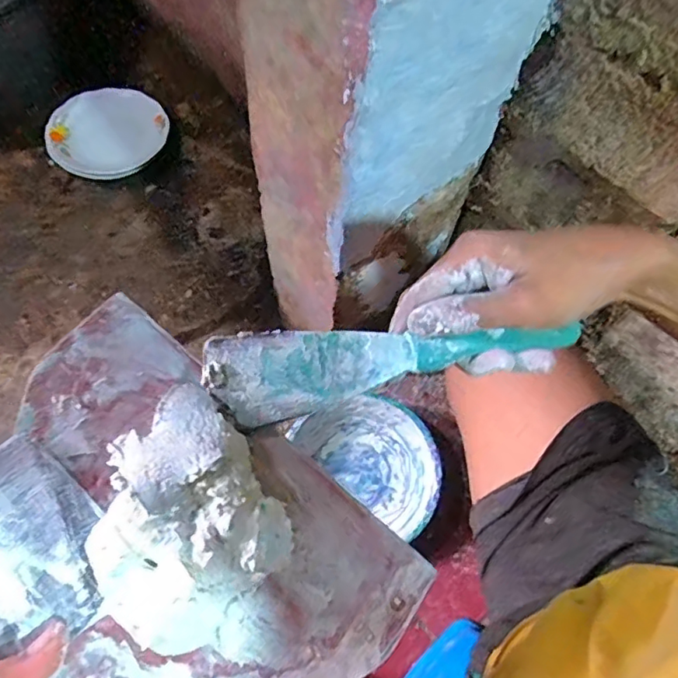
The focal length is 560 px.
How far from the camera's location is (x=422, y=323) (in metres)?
0.286

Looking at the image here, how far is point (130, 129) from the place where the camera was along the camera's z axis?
3.380 feet

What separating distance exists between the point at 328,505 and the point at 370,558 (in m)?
0.035

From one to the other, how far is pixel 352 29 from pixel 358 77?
0.028 meters

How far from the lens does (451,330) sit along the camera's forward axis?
0.936 ft

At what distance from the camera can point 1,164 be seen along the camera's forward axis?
101.7 centimetres

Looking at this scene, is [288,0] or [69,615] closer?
[69,615]

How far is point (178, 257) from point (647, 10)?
2.556 feet

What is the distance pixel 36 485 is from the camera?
0.226m

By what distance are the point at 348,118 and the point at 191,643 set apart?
12.37 inches

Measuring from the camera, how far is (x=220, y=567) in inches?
9.31

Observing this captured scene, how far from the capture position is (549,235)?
0.277 m

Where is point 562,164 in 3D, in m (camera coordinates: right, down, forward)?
(0.197, -0.154, 0.489)

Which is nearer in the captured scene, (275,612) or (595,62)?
(275,612)

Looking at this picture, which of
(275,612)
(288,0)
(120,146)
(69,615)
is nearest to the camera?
(69,615)

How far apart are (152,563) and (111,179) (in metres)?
0.929

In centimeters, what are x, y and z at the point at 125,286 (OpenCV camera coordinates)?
(-36.3, -8.9, 94.6)

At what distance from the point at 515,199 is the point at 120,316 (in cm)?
43.7

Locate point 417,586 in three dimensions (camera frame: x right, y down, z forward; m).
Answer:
(0.041, 0.128, 0.286)

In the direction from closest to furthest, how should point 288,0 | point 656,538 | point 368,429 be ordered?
point 288,0
point 656,538
point 368,429

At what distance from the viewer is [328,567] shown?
0.274m

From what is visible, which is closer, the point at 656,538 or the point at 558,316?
the point at 558,316

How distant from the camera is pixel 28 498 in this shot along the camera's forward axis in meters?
0.225
